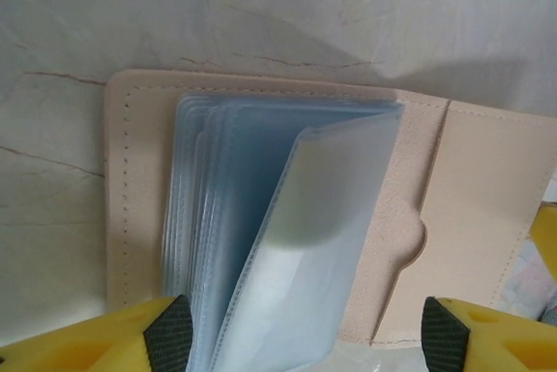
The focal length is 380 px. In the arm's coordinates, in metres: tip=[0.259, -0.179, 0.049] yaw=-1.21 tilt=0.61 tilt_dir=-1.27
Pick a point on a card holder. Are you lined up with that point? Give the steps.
Card holder: at (276, 182)
Where the gripper would land if it went straight down: (266, 272)
Error right in the image ≈ 0.005 m
Error up in the image ≈ 0.026 m
Image right, in the arm's axes = (cos(yaw), sin(yaw)) = (cos(-1.21), sin(-1.21)) = (0.353, -0.936)
Image up, in the arm's axes = (-sin(yaw), cos(yaw)) = (0.936, 0.353)
Move = error right × image right + error up × image up = 0.005 × (0.353, -0.936) + 0.026 × (0.936, 0.353) = (0.026, 0.004) m
Goal = tip + move = (0.259, -0.179) + (0.026, 0.004) = (0.285, -0.175) m
Distance to move = √(0.026² + 0.004²) = 0.026 m
Lined up (within 0.02 m)? 0.026 ≥ 0.02, so no
